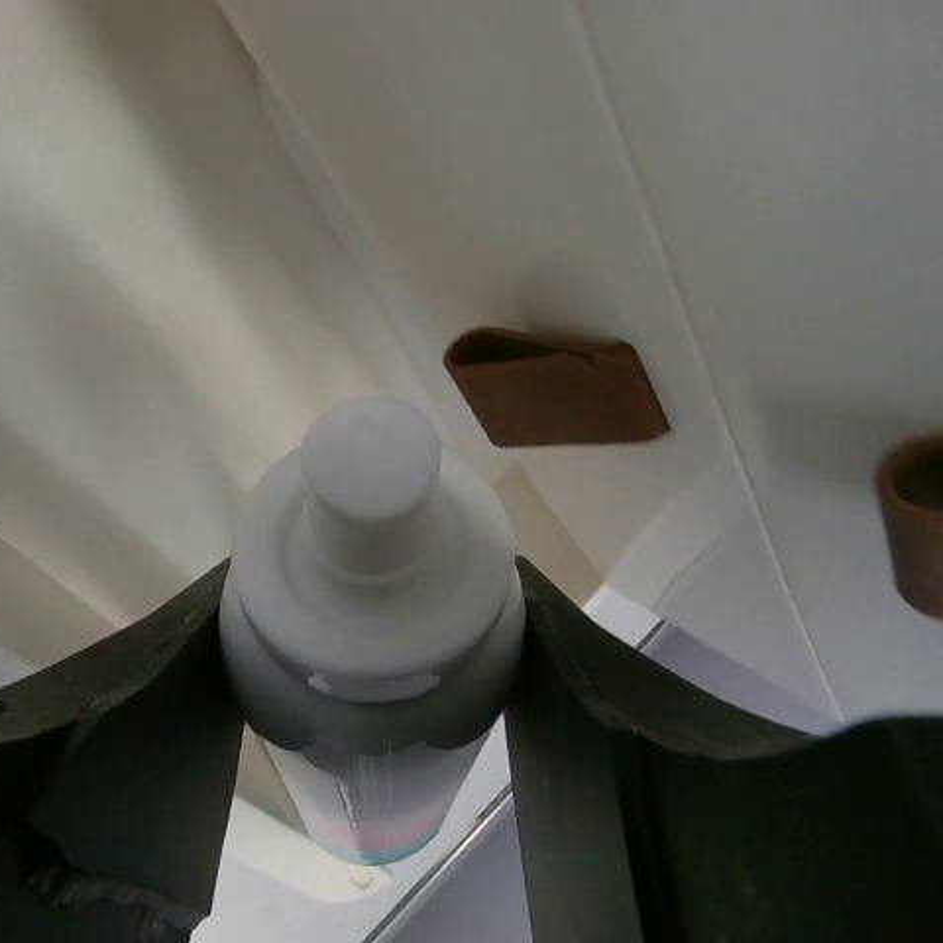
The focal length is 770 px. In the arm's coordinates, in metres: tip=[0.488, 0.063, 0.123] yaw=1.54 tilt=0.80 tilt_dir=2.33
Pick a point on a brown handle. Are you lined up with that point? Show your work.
Brown handle: pixel (535, 388)
Where the gripper would land if it went straight down: (190, 443)
Gap right in the picture ≈ 0.018 m
Gap up in the picture ≈ 0.038 m
Picture right, in the arm's axes = (cos(yaw), sin(yaw)) = (cos(1.54), sin(1.54)) = (0.031, 1.000)
Picture up, in the arm's axes = (-sin(yaw), cos(yaw)) = (-1.000, 0.031)
Move = gap right × picture right + gap up × picture up = 0.018 × (0.031, 1.000) + 0.038 × (-1.000, 0.031) = (-0.037, 0.019) m
Goal = tip + move = (0.488, 0.063) + (-0.037, 0.019) = (0.451, 0.082) m
Distance to move = √((-0.037)² + 0.019²) = 0.042 m
Lined up (within 0.02 m)? 0.042 ≥ 0.02, so no
